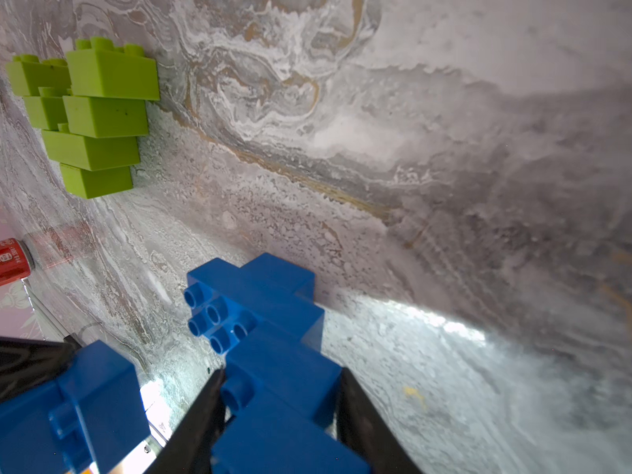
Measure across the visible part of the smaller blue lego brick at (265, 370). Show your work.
Real span ≈ 3.5 cm
Opposite edges: (226, 364), (338, 382)
Span in the image = √((338 - 226)² + (382 - 364)²) = 113 px
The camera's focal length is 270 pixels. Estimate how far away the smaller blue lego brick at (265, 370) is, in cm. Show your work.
Depth = focal length · real span / span in the image = 270 · 3.5 / 113 = 8.4 cm
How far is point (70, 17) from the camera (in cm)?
18.1
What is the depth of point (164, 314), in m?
0.237
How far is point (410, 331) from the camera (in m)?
0.112
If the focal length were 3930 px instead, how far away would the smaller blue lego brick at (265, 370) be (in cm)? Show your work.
Depth = focal length · real span / span in the image = 3930 · 3.5 / 113 = 121.7 cm
